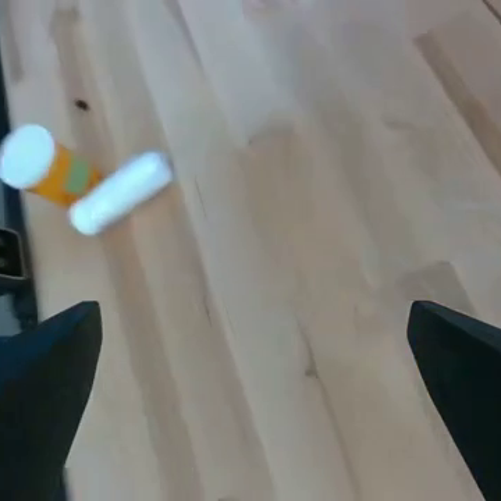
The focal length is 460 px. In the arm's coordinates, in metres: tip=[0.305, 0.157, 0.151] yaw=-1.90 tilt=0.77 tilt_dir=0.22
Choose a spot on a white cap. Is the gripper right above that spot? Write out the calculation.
White cap: at (27, 150)
Going straight down, the gripper lands at: (378, 356)
Error right in the picture ≈ -0.200 m
Error up in the picture ≈ 0.134 m
Picture right, in the arm's axes = (cos(yaw), sin(yaw)) = (cos(-1.90), sin(-1.90)) = (-0.323, -0.946)
Picture up, in the arm's axes = (-sin(yaw), cos(yaw)) = (0.946, -0.323)
Move = error right × picture right + error up × picture up = -0.200 × (-0.323, -0.946) + 0.134 × (0.946, -0.323) = (0.191, 0.146) m
Goal = tip + move = (0.305, 0.157) + (0.191, 0.146) = (0.496, 0.303) m
Length of the move = √(0.191² + 0.146²) = 0.240 m
Lined up (within 0.02 m)? 0.240 ≥ 0.02, so no
